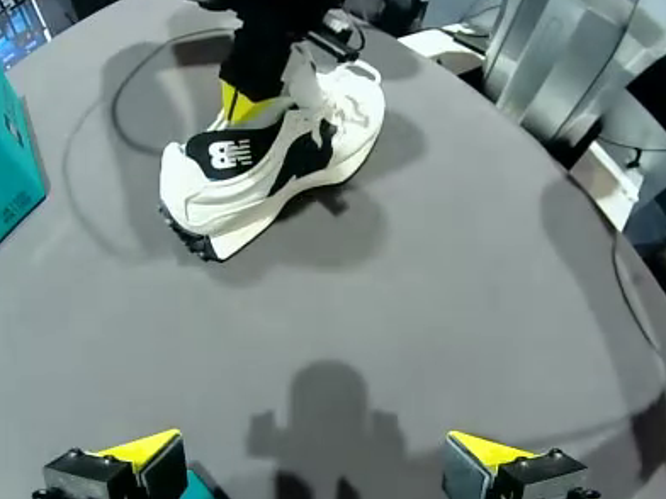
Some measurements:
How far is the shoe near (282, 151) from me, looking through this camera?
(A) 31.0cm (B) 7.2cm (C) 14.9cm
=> (A)
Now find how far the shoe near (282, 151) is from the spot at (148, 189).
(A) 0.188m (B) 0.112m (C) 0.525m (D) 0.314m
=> (A)
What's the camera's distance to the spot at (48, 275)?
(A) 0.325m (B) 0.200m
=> (A)
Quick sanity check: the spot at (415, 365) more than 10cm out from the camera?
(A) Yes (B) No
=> (A)
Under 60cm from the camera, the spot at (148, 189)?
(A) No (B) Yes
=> (B)
